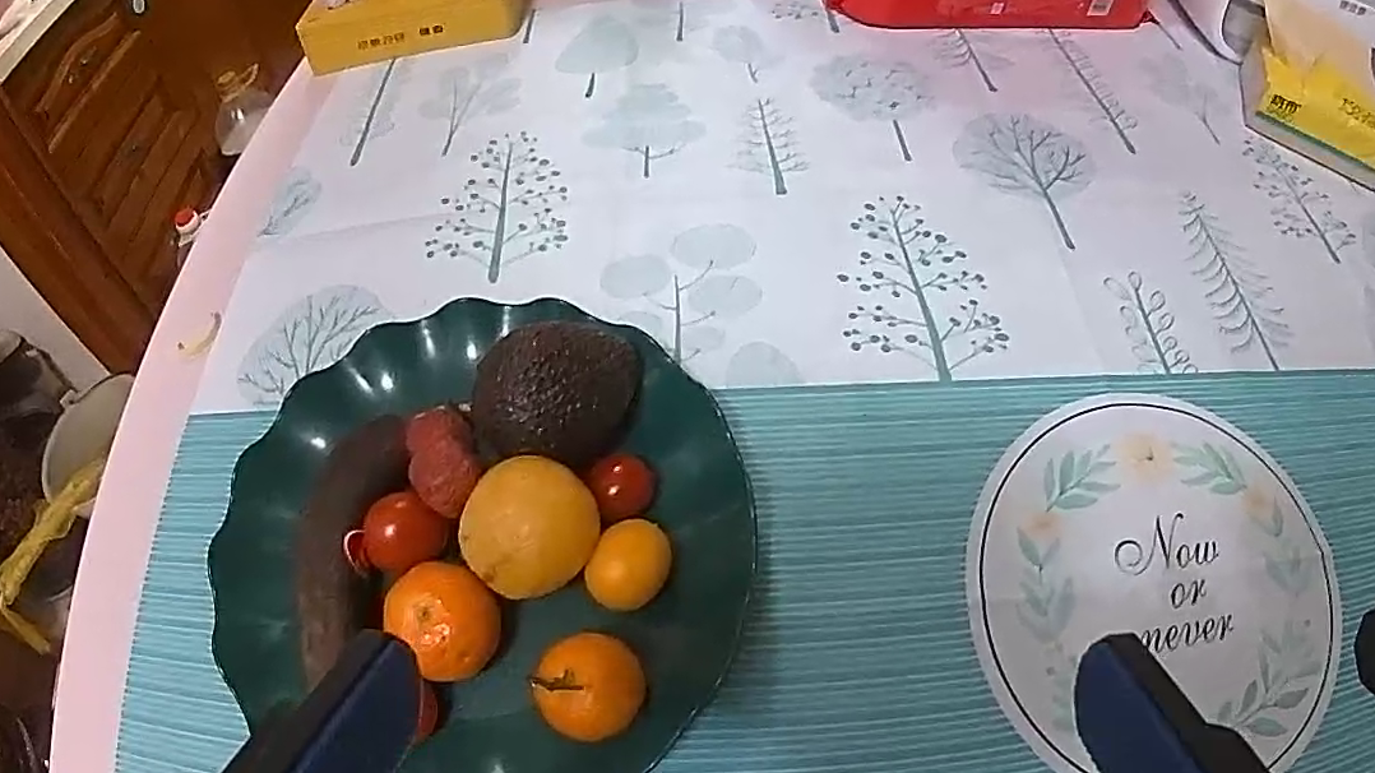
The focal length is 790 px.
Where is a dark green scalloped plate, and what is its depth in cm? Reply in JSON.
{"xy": [698, 639], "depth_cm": 28.5}
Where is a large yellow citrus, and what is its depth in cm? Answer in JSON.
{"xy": [529, 526], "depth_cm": 27.1}
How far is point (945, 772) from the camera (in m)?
0.273
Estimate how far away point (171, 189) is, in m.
1.188
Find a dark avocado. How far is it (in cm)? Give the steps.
Pixel: (554, 390)
Edges: (475, 382), (638, 399)
Span in the image = sqrt((638 - 475)**2 + (399 - 382)**2) = 164 px
Real span ~ 6.8 cm
Depth = focal length * real span / span in the image = 790 * 6.8 / 164 = 32.8 cm
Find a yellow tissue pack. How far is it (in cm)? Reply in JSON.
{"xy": [1316, 91], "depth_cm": 43.9}
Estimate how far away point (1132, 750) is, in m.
0.089
